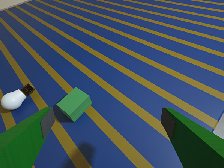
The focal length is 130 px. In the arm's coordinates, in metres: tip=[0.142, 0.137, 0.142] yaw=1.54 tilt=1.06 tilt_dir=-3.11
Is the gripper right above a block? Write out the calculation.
Block: at (74, 104)
Where the gripper would land if it went straight down: (114, 144)
Offset right in the picture: about -0.050 m
Offset up in the picture: about 0.045 m
Picture right, in the arm's axes = (cos(yaw), sin(yaw)) = (cos(1.54), sin(1.54)) = (0.031, 1.000)
Picture up, in the arm's axes = (-sin(yaw), cos(yaw)) = (-1.000, 0.031)
Move = offset right * picture right + offset up * picture up = -0.050 * (0.031, 1.000) + 0.045 * (-1.000, 0.031) = (-0.047, -0.049) m
New position = tip + move = (0.142, 0.137) + (-0.047, -0.049) = (0.095, 0.088) m
Distance to move = sqrt((-0.047)^2 + (-0.049)^2) = 0.068 m
Lined up (within 0.02 m)? 0.068 >= 0.02, so no
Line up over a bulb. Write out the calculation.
Bulb: at (16, 97)
Where the gripper would land if it went straight down: (114, 144)
Offset right in the picture: about -0.144 m
Offset up in the picture: about 0.064 m
Picture right, in the arm's axes = (cos(yaw), sin(yaw)) = (cos(1.54), sin(1.54)) = (0.031, 1.000)
Picture up, in the arm's axes = (-sin(yaw), cos(yaw)) = (-1.000, 0.031)
Move = offset right * picture right + offset up * picture up = -0.144 * (0.031, 1.000) + 0.064 * (-1.000, 0.031) = (-0.068, -0.142) m
New position = tip + move = (0.142, 0.137) + (-0.068, -0.142) = (0.074, -0.005) m
Distance to move = sqrt((-0.068)^2 + (-0.142)^2) = 0.157 m
Lined up before moving (within 0.02 m)? 0.157 >= 0.02, so no
